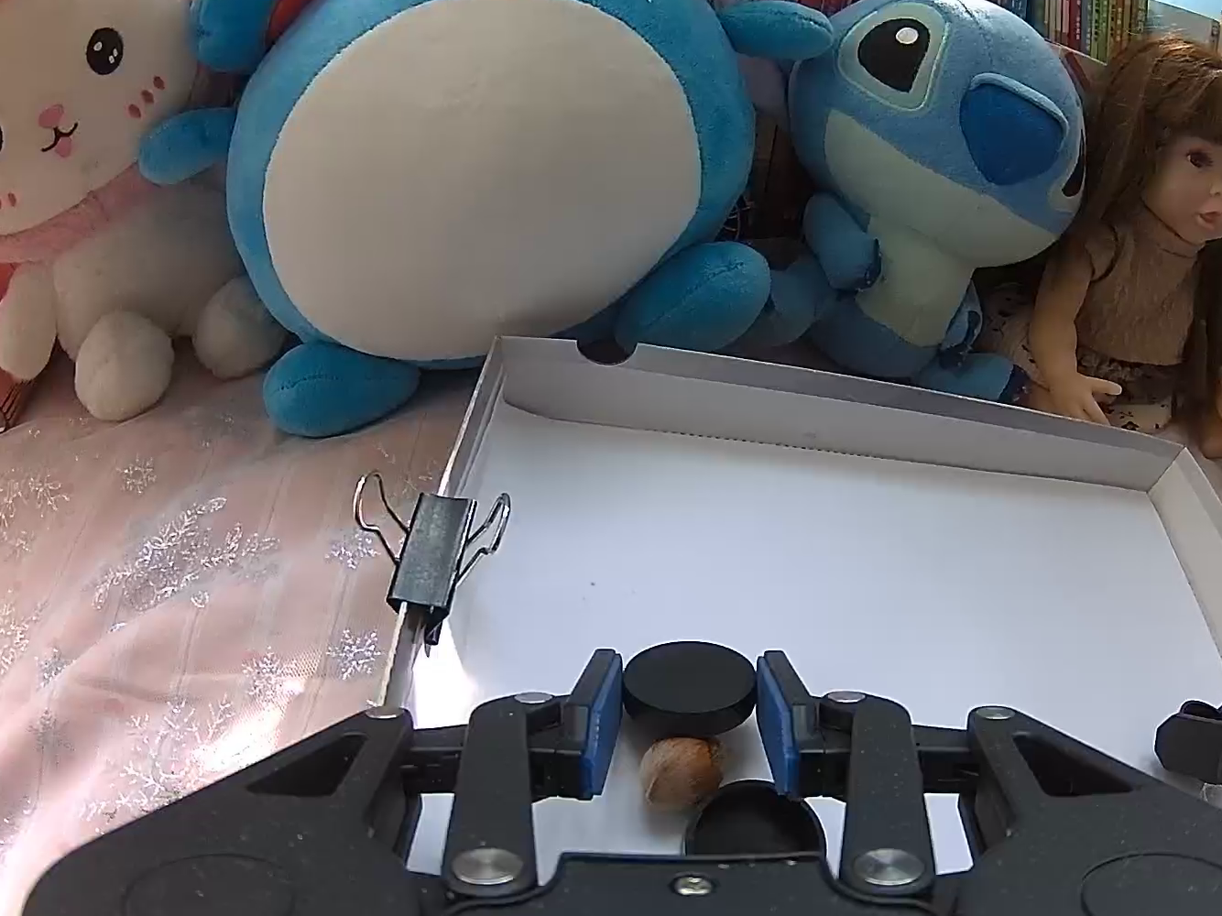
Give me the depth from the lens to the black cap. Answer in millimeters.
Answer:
approx. 153 mm
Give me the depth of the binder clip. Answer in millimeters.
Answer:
approx. 152 mm
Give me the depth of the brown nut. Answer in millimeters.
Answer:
approx. 145 mm
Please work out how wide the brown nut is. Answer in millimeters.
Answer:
approx. 19 mm
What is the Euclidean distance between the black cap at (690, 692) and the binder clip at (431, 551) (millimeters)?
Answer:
approx. 68 mm
